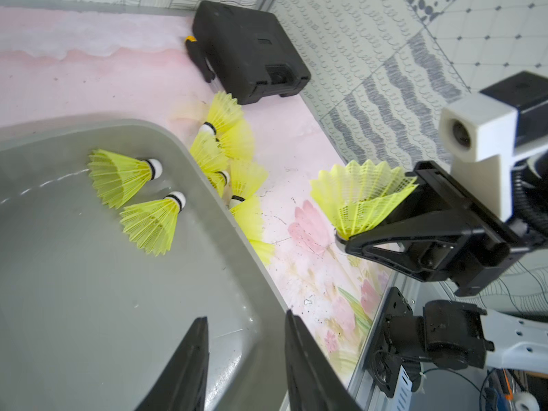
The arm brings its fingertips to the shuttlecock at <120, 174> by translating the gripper 13 cm to the left, 0 cm up and 17 cm forward.
